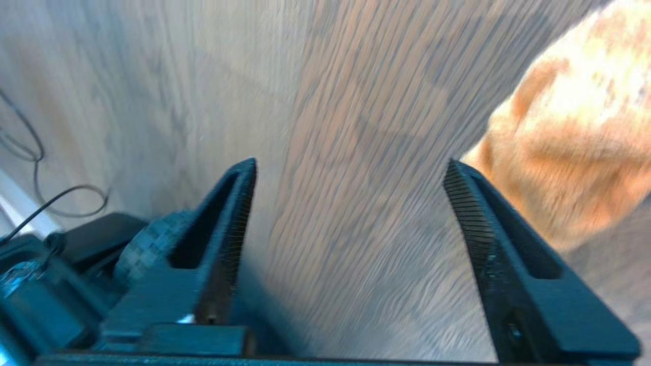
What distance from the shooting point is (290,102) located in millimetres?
288

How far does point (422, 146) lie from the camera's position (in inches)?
9.18

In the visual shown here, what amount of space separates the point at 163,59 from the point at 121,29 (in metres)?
0.077

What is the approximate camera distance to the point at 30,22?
0.527m

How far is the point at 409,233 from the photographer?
27.5 centimetres

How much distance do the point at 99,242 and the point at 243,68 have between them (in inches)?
13.32

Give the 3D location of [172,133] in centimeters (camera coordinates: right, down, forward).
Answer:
(-20.3, -6.7, 42.9)

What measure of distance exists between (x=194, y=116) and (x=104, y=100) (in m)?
0.228

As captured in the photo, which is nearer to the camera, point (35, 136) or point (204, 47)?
point (204, 47)

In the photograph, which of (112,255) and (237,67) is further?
(112,255)

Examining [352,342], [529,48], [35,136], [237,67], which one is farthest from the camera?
[35,136]

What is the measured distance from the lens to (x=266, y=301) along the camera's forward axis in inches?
19.52

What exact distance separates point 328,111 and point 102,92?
41.7 centimetres

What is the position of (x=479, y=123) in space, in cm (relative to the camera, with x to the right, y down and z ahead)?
(9.5, -3.8, 20.3)

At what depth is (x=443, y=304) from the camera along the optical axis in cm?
29.0

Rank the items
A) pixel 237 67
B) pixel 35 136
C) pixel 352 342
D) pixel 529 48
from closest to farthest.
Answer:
pixel 529 48 → pixel 237 67 → pixel 352 342 → pixel 35 136

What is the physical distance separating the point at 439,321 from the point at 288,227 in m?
0.183

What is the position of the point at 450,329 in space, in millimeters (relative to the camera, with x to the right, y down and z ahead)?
(114, 134, 299)

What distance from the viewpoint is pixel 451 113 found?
21.0 centimetres

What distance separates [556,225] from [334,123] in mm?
168

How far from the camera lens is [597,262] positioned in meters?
0.198

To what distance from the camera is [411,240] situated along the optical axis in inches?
10.94

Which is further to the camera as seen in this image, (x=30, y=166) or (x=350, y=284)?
(x=30, y=166)
